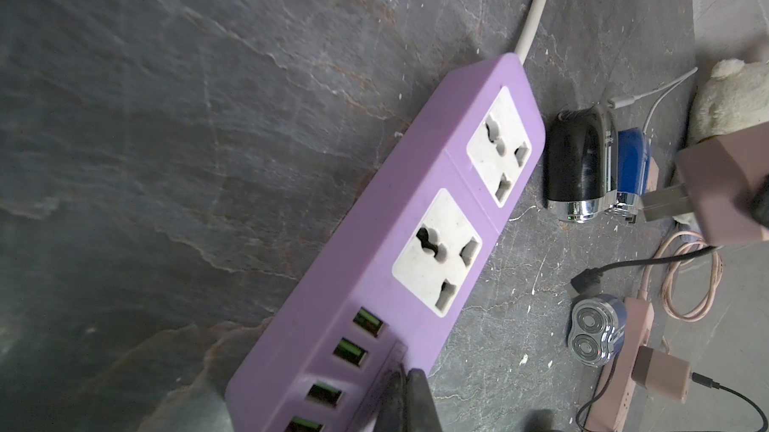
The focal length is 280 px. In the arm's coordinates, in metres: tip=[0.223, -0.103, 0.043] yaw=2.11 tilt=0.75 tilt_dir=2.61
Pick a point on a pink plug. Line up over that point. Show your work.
Pink plug: pixel (723, 192)
Going straight down, the gripper lands at: (356, 347)
Error right in the picture ≈ 0.096 m
Error up in the picture ≈ 0.061 m
Picture right, in the arm's axes = (cos(yaw), sin(yaw)) = (cos(2.11), sin(2.11)) = (-0.513, 0.858)
Picture up, in the arm's axes = (-sin(yaw), cos(yaw)) = (-0.858, -0.513)
Move = error right · picture right + error up · picture up = 0.096 · (-0.513, 0.858) + 0.061 · (-0.858, -0.513) = (-0.102, 0.051) m
New position = tip + move = (0.223, -0.103) + (-0.102, 0.051) = (0.121, -0.052) m
Length of the move = √((-0.102)² + 0.051²) = 0.114 m
Lined up before the move (within 0.02 m)? 0.114 ≥ 0.02, so no
